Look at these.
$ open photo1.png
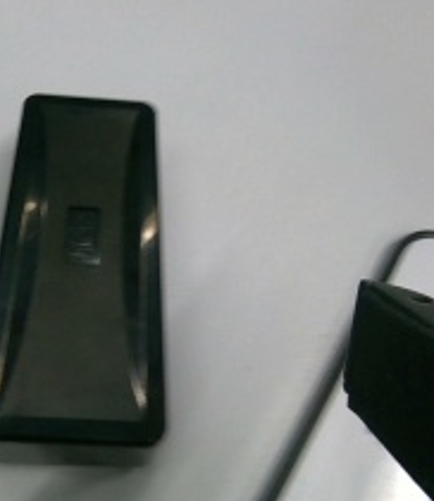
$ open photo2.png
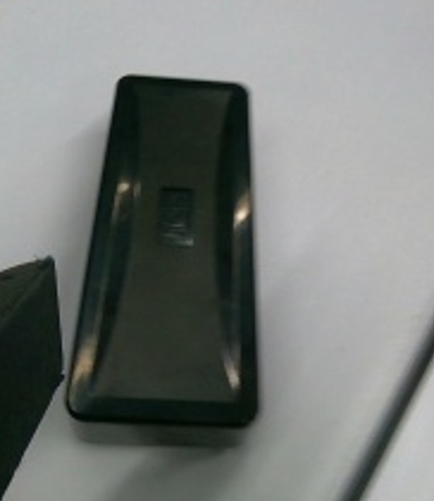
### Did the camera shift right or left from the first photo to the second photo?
left

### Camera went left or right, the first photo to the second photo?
left

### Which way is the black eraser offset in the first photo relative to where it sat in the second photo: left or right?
left

